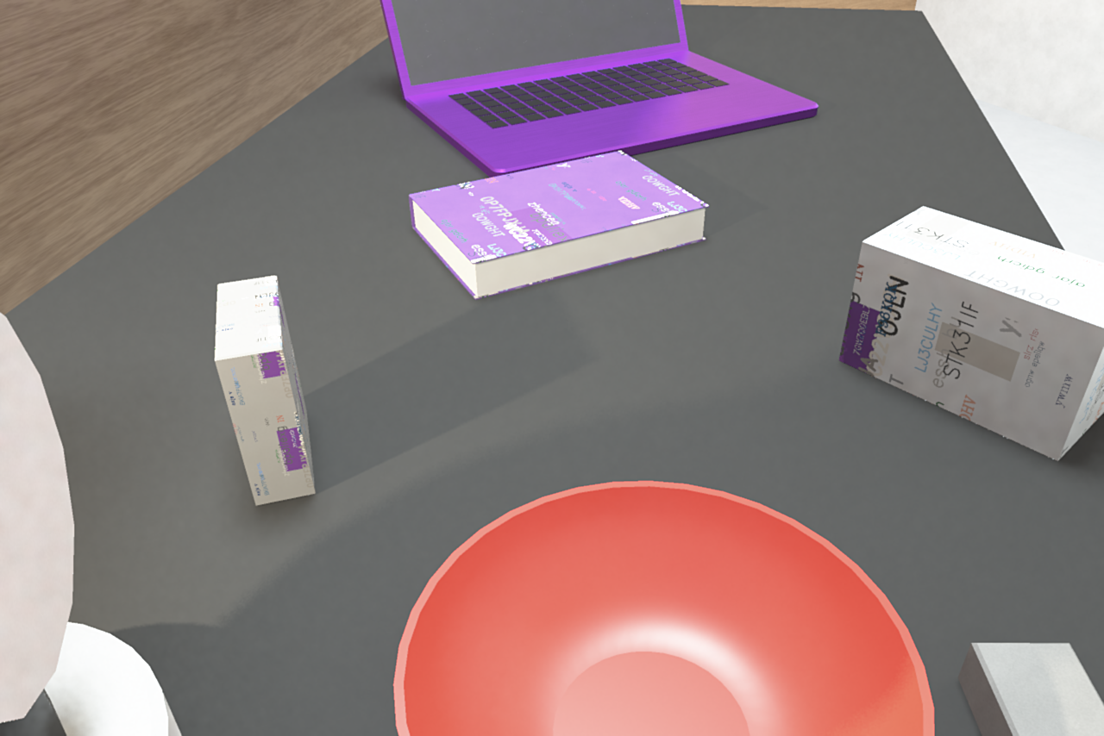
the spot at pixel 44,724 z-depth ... 261 mm
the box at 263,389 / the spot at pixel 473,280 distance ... 212 mm
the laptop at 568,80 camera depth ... 917 mm
